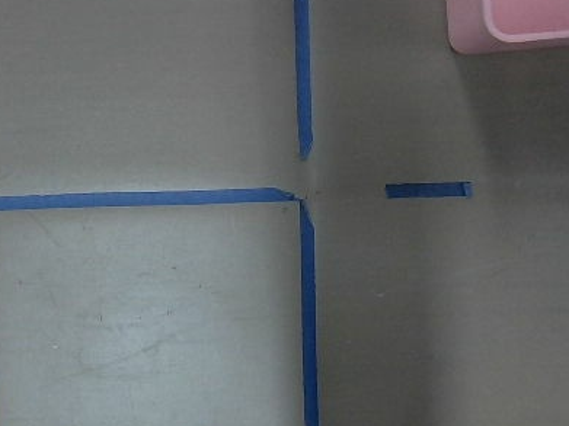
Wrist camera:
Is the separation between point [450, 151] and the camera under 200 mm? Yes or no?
no

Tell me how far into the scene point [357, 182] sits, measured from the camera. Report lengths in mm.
~482 mm

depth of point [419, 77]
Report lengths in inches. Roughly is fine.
~19 in

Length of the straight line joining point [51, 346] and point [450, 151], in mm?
~319 mm

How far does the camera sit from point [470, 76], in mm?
~478 mm

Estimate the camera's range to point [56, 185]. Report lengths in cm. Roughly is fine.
~48 cm

